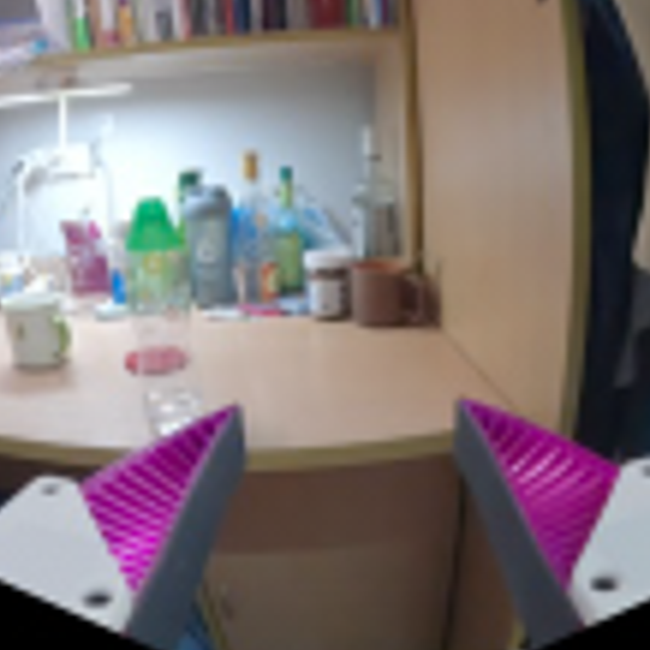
[request] Between the spot at pixel (325,647) and the desk @ (277,390), how far is it? In inches, please. Answer in JSON.
[reply] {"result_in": 21.7}
[request] What is the direct line distance between the spot at pixel (271,32) and the spot at pixel (319,169)? In inches, please. Answer in JSON.
[reply] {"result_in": 17.4}
[request] Give the range difference of the spot at pixel (74,259) relative to the spot at pixel (360,402). In inches, please. Answer in JSON.
[reply] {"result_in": 16.1}
[request] Estimate the camera's range to the desk @ (277,390). In inches, please. Answer in JSON.
[reply] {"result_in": 23.8}
[request] From this vantage point, how far off is the spot at pixel (319,169)? In inches, please. Answer in JSON.
[reply] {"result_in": 45.0}
[request] So how far away from us is the spot at pixel (152,247) in this picture? In inches, please. Answer in JSON.
[reply] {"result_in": 17.6}
[request] Please tell me the depth of the spot at pixel (325,647) as seen from the camera. In inches, please. Answer in JSON.
[reply] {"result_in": 31.5}
[request] Need depth of the spot at pixel (271,32) from the camera. In inches, please. Answer in JSON.
[reply] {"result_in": 28.3}
